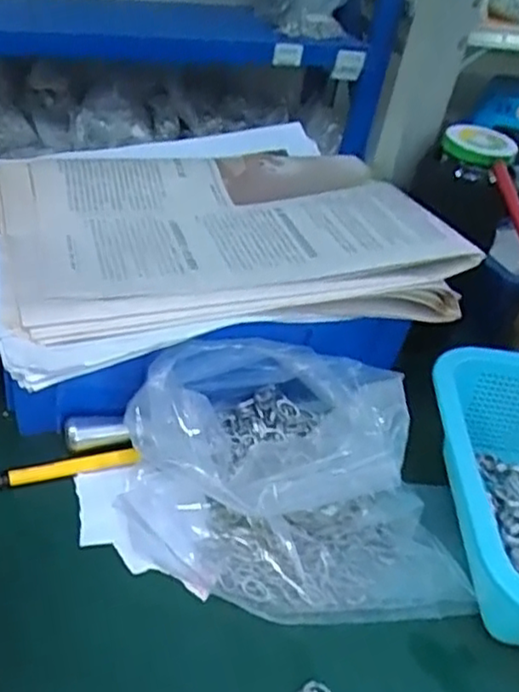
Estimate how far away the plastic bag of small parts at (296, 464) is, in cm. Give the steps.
Endpoints: (154, 363), (475, 610)
Physical size ≈ 22.6 cm
Size in the image = √((475 − 154)² + (610 − 363)²) = 405 px
Focal length ≈ 680 px
Distance = focal length × physical size ÷ size in the image = 680 × 22.6 ÷ 405 = 37.9 cm
